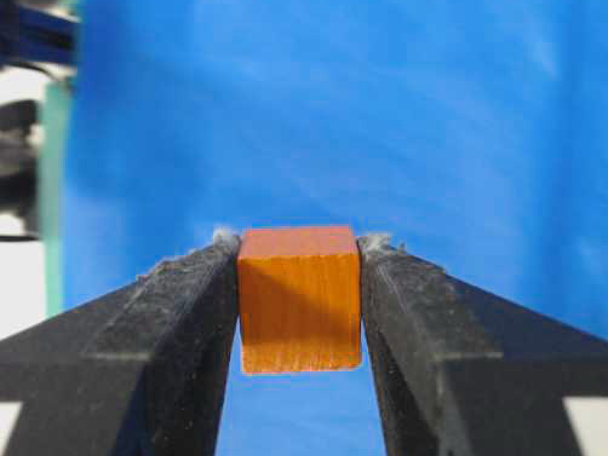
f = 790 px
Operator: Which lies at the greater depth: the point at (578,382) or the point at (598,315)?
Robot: The point at (598,315).
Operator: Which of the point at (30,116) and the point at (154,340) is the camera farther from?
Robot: The point at (30,116).
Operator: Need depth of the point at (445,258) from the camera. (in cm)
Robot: Approx. 36.8 centimeters.
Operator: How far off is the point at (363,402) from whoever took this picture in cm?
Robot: Approx. 38.3 centimeters.
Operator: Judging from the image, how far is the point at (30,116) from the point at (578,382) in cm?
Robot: Approx. 35.9 centimeters.
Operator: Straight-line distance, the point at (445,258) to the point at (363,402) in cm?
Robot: Approx. 8.1 centimeters.
